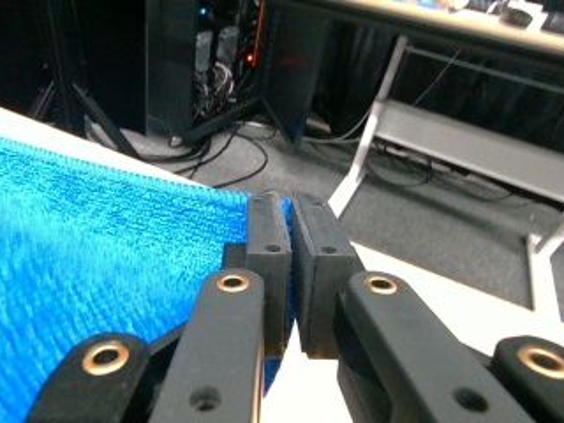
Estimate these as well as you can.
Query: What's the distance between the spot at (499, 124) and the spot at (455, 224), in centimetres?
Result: 48.7 cm
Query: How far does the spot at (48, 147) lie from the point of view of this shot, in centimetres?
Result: 41.5 cm
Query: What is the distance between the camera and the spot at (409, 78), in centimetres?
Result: 166.5 cm
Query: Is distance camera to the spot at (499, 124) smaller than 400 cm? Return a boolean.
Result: true
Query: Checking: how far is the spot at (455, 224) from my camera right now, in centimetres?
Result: 157.7 cm
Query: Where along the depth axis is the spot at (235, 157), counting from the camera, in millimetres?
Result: 1679 mm
